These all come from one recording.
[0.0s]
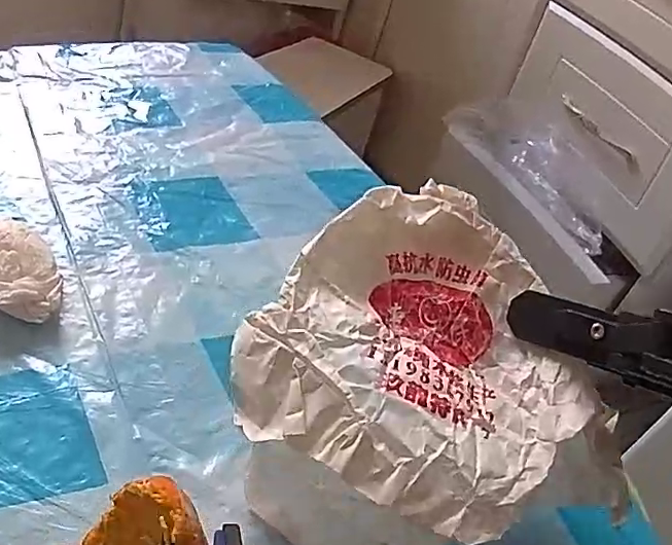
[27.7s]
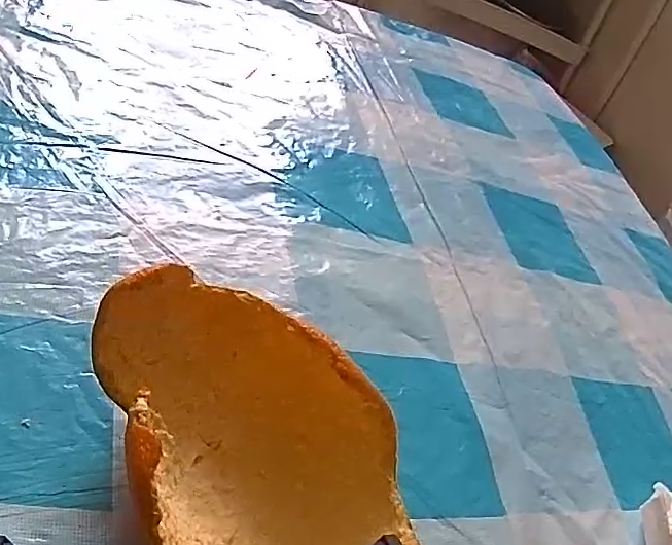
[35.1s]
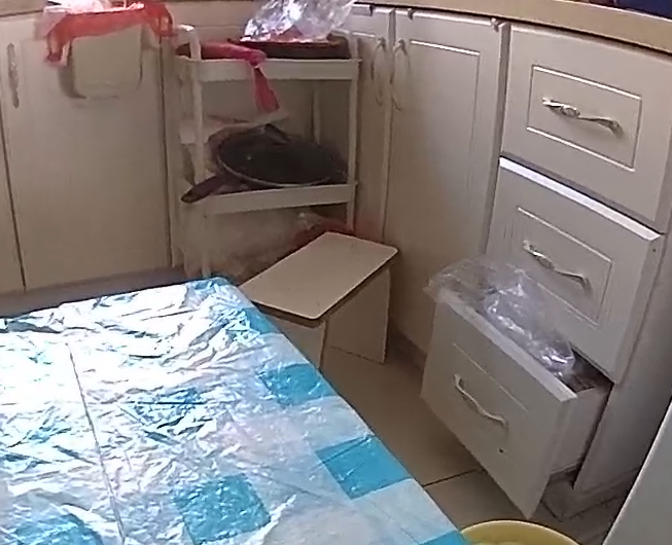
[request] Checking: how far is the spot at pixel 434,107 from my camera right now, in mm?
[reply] 1134 mm.
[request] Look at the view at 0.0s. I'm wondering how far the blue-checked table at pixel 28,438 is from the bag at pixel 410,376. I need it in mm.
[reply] 132 mm.
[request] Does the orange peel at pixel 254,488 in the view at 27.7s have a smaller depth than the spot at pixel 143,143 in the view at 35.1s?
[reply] Yes.
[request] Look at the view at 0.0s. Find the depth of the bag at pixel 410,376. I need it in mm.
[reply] 208 mm.
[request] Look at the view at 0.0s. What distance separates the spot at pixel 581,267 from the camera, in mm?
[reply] 721 mm.
